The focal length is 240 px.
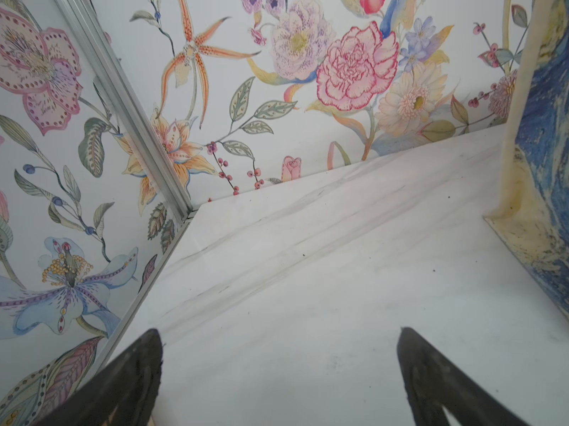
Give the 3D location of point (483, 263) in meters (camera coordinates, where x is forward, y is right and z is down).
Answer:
(0.235, 0.191, 0.045)

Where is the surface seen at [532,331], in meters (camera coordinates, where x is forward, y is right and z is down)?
(0.181, 0.182, 0.082)

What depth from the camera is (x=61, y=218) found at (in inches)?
12.85

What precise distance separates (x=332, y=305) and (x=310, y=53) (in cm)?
40.5

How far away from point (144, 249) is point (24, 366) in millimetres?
215

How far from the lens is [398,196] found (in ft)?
1.175

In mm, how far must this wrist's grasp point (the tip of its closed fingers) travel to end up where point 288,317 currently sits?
159

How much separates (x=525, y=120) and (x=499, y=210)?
0.096m

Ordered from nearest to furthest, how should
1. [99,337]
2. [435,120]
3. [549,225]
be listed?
[549,225] → [99,337] → [435,120]

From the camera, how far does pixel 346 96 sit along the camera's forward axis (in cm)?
46.2

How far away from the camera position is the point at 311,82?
452 millimetres

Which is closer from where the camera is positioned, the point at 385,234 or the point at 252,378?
the point at 252,378

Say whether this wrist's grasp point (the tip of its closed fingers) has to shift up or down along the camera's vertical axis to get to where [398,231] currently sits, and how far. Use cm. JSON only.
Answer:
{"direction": "up", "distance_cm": 2.7}

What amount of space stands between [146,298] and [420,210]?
15.27 inches

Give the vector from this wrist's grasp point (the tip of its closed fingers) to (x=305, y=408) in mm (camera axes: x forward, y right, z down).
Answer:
(85, 17, 88)

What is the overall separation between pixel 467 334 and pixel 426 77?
1.412 feet

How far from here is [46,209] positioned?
310 millimetres

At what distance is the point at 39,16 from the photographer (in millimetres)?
343

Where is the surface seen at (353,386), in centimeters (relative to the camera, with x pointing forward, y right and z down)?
(18.5, 5.2, 12.2)

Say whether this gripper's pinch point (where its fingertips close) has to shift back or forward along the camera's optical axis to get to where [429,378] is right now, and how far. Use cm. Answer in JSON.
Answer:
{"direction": "back", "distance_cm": 1.8}

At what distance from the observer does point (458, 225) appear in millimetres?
281

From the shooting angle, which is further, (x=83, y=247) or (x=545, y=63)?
(x=83, y=247)

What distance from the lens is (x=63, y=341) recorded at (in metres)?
0.303

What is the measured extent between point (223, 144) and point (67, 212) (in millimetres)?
286

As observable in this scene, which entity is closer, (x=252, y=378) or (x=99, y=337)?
(x=252, y=378)

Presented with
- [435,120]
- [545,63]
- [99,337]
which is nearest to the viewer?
[545,63]

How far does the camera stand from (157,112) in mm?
483
